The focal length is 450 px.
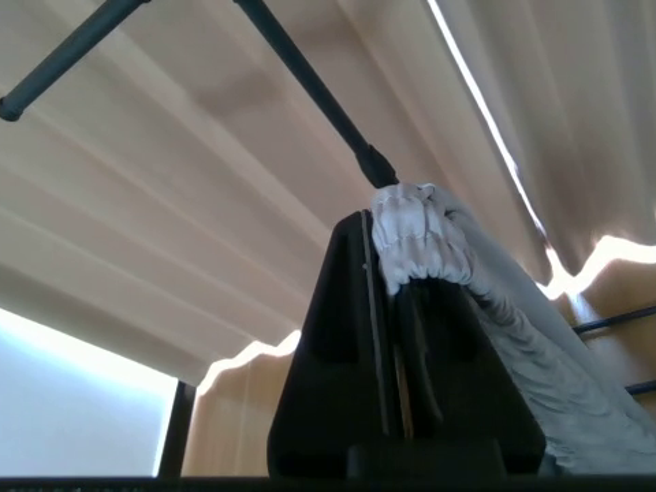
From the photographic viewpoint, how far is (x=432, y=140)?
2.853 ft

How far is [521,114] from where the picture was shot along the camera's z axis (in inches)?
31.20

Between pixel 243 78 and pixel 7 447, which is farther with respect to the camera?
pixel 7 447

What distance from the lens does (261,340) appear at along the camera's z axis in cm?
157.4

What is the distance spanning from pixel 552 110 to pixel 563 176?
18.7 centimetres

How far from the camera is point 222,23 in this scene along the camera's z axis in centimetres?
66.3

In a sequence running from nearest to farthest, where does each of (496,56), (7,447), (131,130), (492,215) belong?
1. (496,56)
2. (131,130)
3. (492,215)
4. (7,447)

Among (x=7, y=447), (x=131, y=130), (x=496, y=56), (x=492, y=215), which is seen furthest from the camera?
(x=7, y=447)

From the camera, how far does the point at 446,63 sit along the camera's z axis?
70.9 centimetres

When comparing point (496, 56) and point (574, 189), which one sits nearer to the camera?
point (496, 56)

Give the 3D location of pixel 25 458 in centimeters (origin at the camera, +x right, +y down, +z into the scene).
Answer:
(-84.8, 59.7, 129.3)

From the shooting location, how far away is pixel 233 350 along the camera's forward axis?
1.652 meters

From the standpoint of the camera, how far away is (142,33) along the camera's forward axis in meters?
0.664

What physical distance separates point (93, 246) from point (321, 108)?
884mm

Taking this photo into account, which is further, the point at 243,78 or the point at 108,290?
the point at 108,290

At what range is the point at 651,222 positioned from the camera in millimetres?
1010

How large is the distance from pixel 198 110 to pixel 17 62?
28.4 cm

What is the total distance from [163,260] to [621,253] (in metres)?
1.171

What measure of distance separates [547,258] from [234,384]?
1.200 m

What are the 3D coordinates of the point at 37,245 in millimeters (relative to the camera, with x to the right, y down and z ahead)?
(-713, -2, 1132)

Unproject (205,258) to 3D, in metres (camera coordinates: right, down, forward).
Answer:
(-0.310, 0.032, 1.161)

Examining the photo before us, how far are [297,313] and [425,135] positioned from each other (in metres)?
0.727

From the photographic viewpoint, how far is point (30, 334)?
138.4 centimetres
